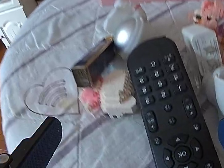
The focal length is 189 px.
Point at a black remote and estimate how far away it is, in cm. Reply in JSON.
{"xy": [175, 125], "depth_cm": 12.6}
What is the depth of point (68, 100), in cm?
17.6
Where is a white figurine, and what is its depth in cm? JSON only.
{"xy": [124, 22], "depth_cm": 20.2}
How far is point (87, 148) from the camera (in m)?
0.142
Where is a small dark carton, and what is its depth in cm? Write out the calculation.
Location: (95, 64)
Opposite edges: (87, 53), (103, 71)
Apparent span = √((103 − 87)² + (71 − 53)²) = 24 px
Physical span ≈ 2.4 cm
Distance = focal length × physical span / apparent span = 189 × 2.4 / 24 = 18.9 cm
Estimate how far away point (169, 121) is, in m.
0.128
